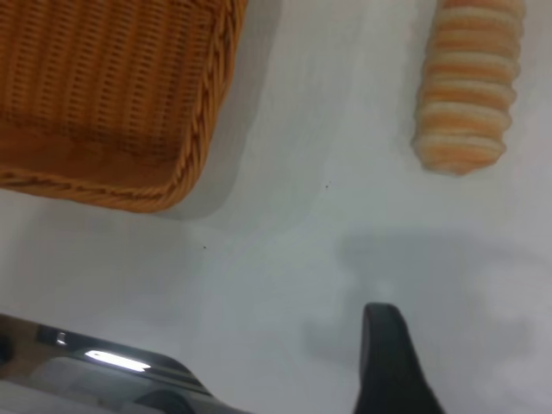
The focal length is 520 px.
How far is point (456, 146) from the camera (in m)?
0.35
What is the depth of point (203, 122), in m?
0.31
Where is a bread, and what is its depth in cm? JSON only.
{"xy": [466, 85], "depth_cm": 34.7}
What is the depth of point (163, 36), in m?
0.40
